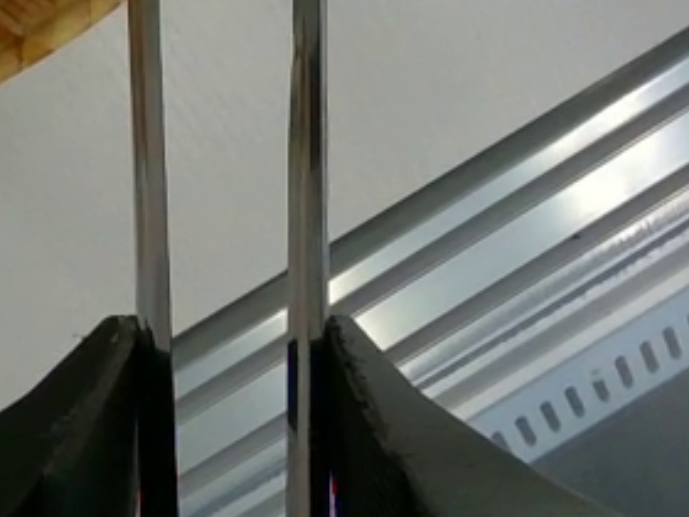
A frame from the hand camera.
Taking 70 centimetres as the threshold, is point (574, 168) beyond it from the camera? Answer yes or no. no
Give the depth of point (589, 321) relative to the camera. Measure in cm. Roughly 37.8 centimetres.
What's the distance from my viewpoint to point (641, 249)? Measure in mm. Around 369 millimetres.
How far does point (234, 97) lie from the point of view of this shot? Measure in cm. Approximately 28.7 centimetres.
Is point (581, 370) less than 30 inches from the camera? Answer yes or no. yes
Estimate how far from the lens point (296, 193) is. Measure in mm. It's 307 millimetres away.
